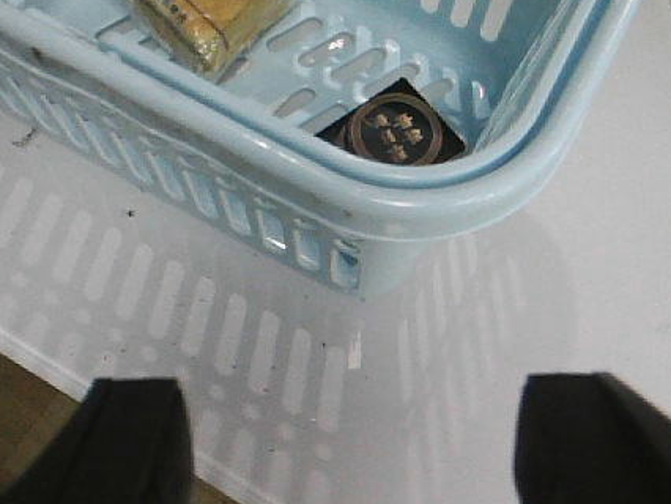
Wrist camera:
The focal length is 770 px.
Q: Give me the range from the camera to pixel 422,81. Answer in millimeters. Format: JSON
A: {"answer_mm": 451}
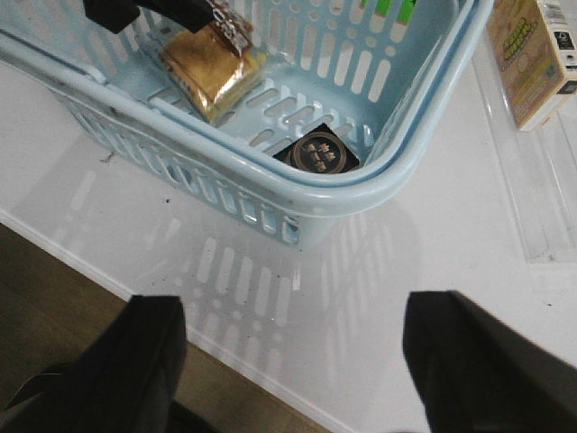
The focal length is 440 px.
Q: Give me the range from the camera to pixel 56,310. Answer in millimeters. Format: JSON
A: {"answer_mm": 1102}
